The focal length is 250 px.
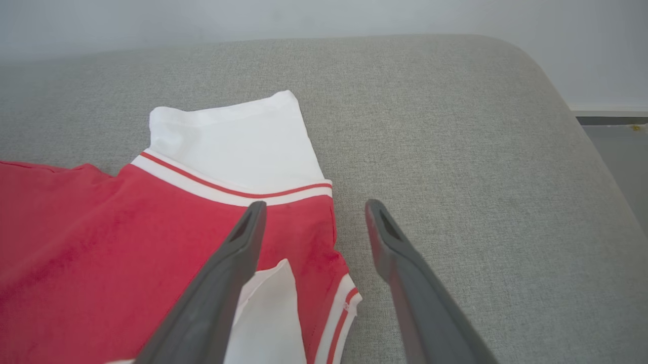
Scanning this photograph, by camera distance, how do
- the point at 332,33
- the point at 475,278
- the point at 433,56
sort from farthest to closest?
the point at 332,33 > the point at 433,56 > the point at 475,278

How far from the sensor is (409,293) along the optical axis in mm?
69

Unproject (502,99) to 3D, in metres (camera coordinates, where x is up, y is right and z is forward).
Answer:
(0.108, 0.188, 0.258)

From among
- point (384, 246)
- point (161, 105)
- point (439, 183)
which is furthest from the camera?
point (161, 105)

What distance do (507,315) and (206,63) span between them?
14.21 inches

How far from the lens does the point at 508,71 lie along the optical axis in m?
0.286

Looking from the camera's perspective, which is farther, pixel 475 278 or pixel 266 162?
pixel 266 162

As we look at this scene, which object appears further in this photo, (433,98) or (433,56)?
(433,56)

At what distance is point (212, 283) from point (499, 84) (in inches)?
13.35

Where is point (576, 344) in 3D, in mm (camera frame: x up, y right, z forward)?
(-98, 171, 159)

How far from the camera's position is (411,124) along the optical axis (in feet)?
0.757

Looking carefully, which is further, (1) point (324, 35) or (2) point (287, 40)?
(1) point (324, 35)

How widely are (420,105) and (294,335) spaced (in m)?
0.229

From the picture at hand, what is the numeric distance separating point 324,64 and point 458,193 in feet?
0.641

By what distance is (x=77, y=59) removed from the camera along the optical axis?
281mm

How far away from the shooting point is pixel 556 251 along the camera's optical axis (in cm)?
18.5

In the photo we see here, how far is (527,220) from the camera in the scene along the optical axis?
0.638 ft

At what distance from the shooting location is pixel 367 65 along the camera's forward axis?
0.274m

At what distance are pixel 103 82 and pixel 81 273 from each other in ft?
0.699

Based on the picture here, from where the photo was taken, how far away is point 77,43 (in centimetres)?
42.1

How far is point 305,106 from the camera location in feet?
0.777

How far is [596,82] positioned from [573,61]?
108 millimetres

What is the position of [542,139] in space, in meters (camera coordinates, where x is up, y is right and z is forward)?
(0.061, 0.213, 0.236)
